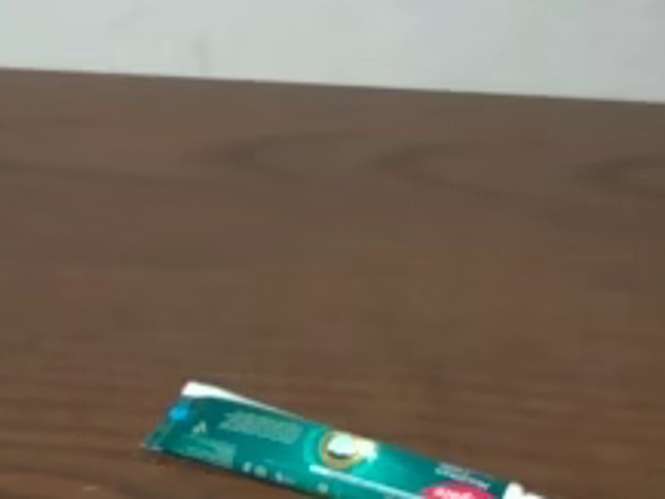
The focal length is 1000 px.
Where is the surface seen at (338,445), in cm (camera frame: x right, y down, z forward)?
(0.2, 6.4, 32.6)

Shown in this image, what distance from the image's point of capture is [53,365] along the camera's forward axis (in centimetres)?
37.8

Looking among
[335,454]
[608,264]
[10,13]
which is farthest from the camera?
[10,13]

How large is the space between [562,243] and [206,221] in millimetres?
169

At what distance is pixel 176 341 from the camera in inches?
15.55

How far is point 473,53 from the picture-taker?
60.6cm

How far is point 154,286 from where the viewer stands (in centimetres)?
42.5

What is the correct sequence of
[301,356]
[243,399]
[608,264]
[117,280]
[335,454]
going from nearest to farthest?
[335,454]
[243,399]
[301,356]
[117,280]
[608,264]

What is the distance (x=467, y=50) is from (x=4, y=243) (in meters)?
0.303

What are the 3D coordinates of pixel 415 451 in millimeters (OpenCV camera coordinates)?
(29, 71, 351)

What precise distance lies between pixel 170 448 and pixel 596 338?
184 millimetres

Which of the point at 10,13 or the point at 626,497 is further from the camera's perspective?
the point at 10,13

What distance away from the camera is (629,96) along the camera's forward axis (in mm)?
623

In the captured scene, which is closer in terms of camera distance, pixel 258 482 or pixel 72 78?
pixel 258 482

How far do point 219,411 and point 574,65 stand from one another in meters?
0.369

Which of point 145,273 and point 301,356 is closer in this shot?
point 301,356

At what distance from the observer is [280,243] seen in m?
0.459

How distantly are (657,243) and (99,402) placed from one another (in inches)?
10.82

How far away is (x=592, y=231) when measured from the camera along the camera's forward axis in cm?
48.7

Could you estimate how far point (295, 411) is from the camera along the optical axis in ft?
1.195

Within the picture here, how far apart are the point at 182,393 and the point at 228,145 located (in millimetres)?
213

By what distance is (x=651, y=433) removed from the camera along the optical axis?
1.199ft

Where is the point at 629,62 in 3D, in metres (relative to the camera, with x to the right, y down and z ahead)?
(0.184, -0.116, 0.611)
